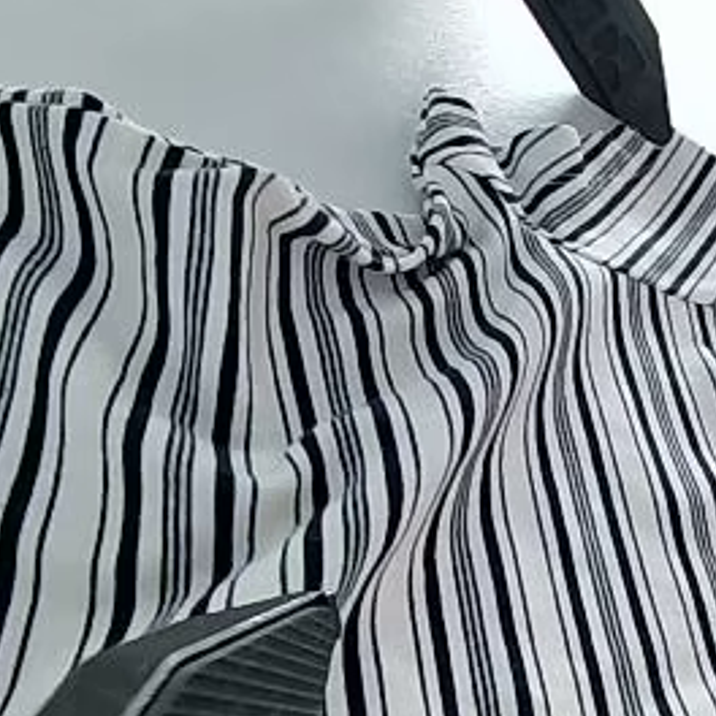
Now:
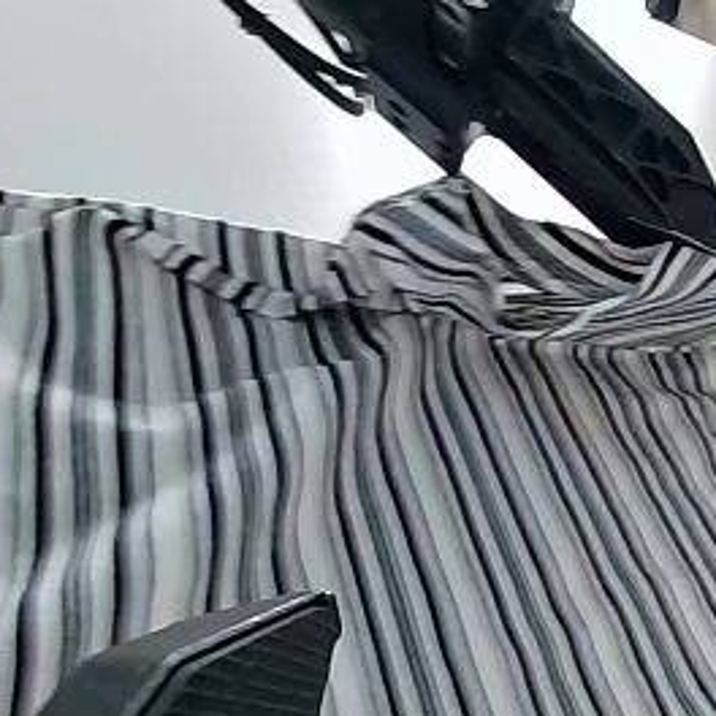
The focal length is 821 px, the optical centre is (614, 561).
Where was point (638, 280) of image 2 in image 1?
moved
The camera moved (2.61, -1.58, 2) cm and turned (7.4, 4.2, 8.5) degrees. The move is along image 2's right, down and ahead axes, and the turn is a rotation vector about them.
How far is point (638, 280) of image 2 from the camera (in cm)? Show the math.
Same point in image 1: it moved, so can't triangulate
Depth ≈ 24.6 cm
